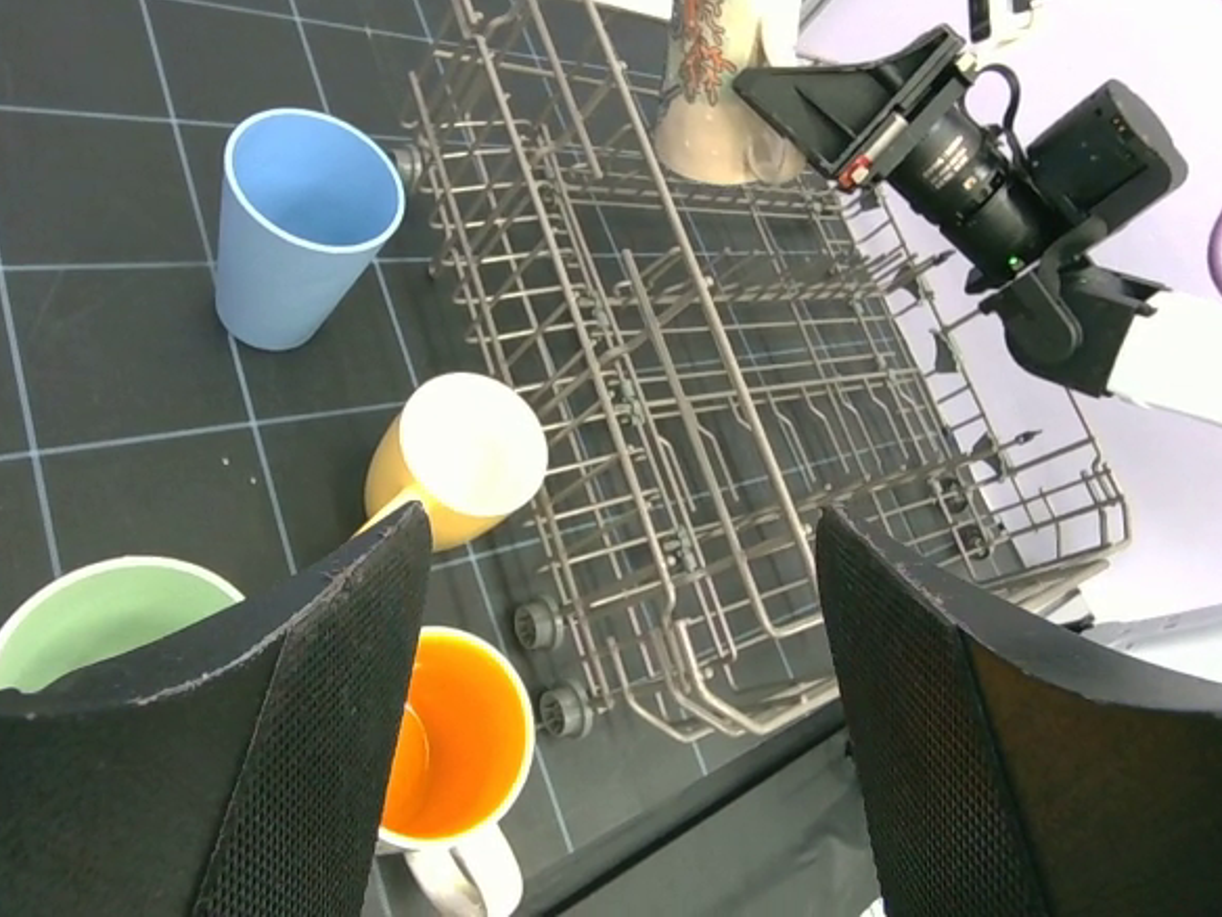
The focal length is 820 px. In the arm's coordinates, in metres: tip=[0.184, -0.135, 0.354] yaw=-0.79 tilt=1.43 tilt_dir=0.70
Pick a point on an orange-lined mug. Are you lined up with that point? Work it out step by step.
Orange-lined mug: pixel (467, 727)
Going straight down, the gripper lands at: (263, 762)
Error right in the picture ≈ 0.080 m
Error up in the picture ≈ 0.014 m
Picture right, in the arm's axes = (cos(yaw), sin(yaw)) = (cos(-0.79), sin(-0.79)) = (0.704, -0.710)
Picture up, in the arm's axes = (-sin(yaw), cos(yaw)) = (0.710, 0.704)
Move = error right × picture right + error up × picture up = 0.080 × (0.704, -0.710) + 0.014 × (0.710, 0.704) = (0.066, -0.047) m
Goal = tip + move = (0.184, -0.135) + (0.066, -0.047) = (0.250, -0.182) m
Length of the move = √(0.066² + (-0.047)²) = 0.081 m
Lined up (within 0.02 m)? 0.081 ≥ 0.02, so no
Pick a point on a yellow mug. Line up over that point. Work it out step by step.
Yellow mug: pixel (463, 451)
Going straight down, the gripper lands at: (263, 762)
Error right in the picture ≈ 0.049 m
Error up in the picture ≈ 0.139 m
Picture right, in the arm's axes = (cos(yaw), sin(yaw)) = (cos(-0.79), sin(-0.79)) = (0.704, -0.710)
Picture up, in the arm's axes = (-sin(yaw), cos(yaw)) = (0.710, 0.704)
Move = error right × picture right + error up × picture up = 0.049 × (0.704, -0.710) + 0.139 × (0.710, 0.704) = (0.133, 0.063) m
Goal = tip + move = (0.184, -0.135) + (0.133, 0.063) = (0.317, -0.072) m
Length of the move = √(0.133² + 0.063²) = 0.147 m
Lined up before the move (within 0.02 m)? 0.147 ≥ 0.02, so no
